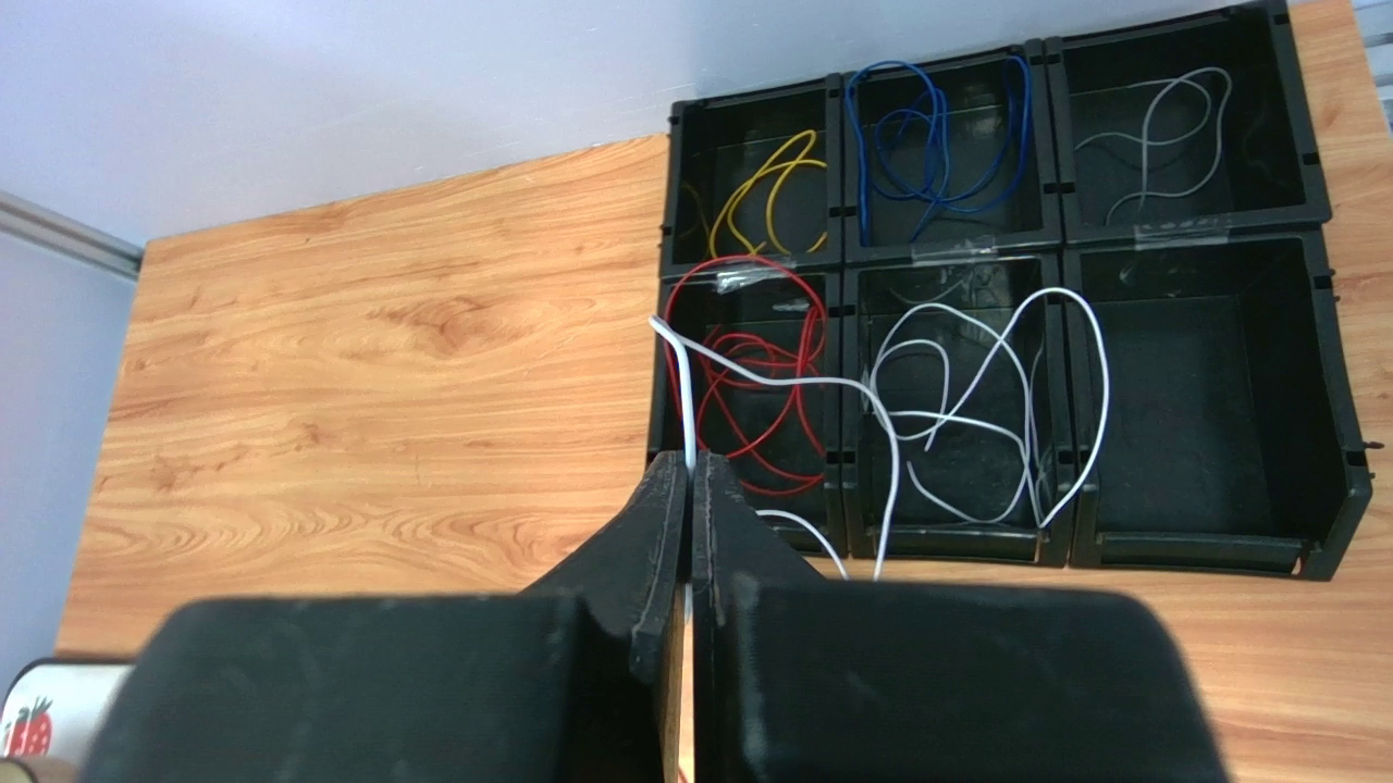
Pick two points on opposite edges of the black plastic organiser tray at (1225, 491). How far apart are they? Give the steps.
Physical size ≈ 17.5 cm
Edge pixels: (1214, 244), (1222, 569)
Size in the image = sqrt((1222 - 1214)^2 + (569 - 244)^2) = 325 px
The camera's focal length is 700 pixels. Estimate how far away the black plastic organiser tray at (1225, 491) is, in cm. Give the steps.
Distance = focal length * physical size / size in the image = 700 * 17.5 / 325 = 37.7 cm
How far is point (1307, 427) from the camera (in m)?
0.354
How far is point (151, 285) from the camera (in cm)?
77.1
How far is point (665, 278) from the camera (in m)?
0.463
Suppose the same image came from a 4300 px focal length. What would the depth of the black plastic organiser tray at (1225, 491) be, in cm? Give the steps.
Distance = focal length * physical size / size in the image = 4300 * 17.5 / 325 = 231.5 cm
